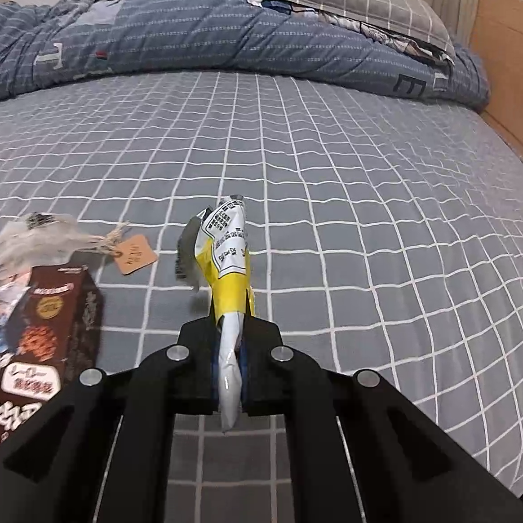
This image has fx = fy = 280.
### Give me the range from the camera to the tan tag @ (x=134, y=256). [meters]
I'd say 0.235 meters.

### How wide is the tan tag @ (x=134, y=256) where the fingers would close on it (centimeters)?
Close to 3.6 centimeters.

